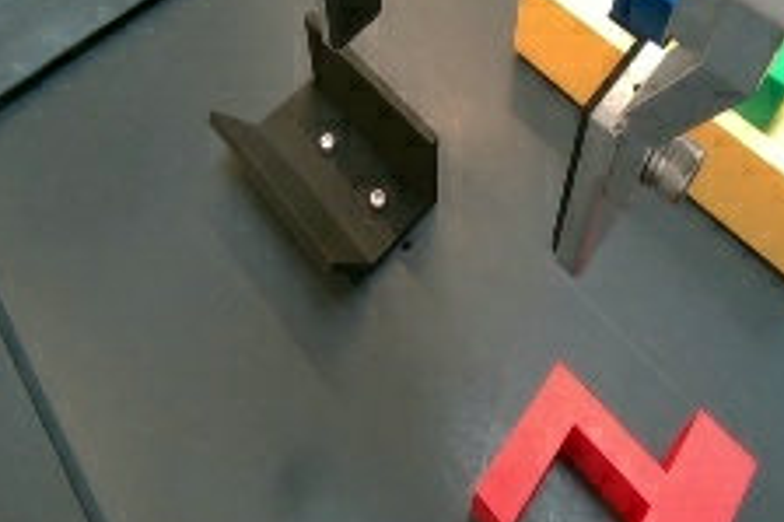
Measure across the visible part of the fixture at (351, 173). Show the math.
Real span ≈ 11.9 cm
Opposite edges: (285, 102), (407, 233)
Apparent span = √((407 - 285)² + (233 - 102)²) = 179 px
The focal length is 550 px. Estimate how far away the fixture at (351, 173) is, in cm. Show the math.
Distance = focal length × real span / apparent span = 550 × 11.9 / 179 = 36.6 cm
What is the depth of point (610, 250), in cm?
34.3
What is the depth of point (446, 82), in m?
0.41
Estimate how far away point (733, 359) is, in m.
0.31
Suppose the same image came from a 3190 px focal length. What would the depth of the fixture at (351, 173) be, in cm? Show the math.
Distance = focal length × real span / apparent span = 3190 × 11.9 / 179 = 212.1 cm
